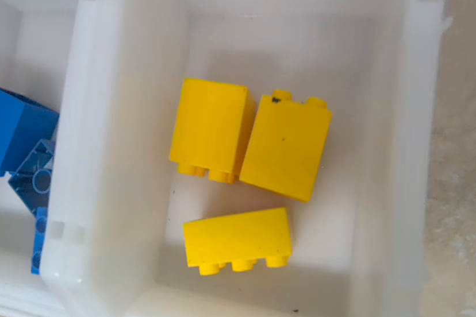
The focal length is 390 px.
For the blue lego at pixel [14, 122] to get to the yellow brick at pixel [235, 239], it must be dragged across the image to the right.
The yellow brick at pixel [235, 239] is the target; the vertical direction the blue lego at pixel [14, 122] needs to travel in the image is down.
